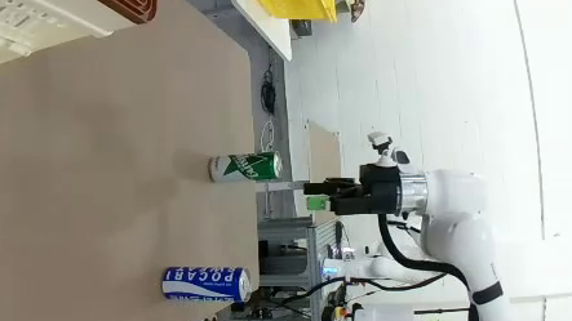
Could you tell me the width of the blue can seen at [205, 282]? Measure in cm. Just about 5.1 centimetres.
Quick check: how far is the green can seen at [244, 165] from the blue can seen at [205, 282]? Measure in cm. Close to 26.7 centimetres.
